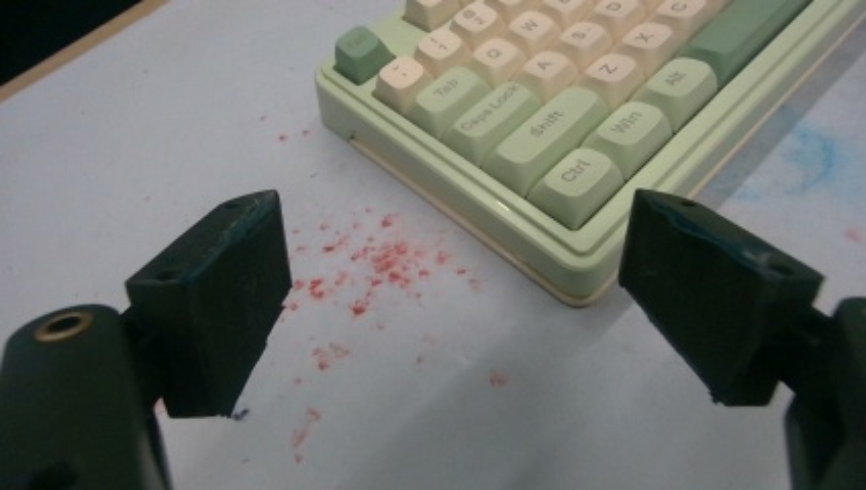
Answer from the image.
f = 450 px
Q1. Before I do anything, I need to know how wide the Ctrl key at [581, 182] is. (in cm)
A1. 2 cm

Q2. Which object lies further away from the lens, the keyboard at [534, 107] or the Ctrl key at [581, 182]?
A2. the keyboard

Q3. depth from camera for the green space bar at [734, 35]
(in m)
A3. 0.14 m

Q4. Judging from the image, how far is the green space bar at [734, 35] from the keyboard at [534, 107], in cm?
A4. 7 cm

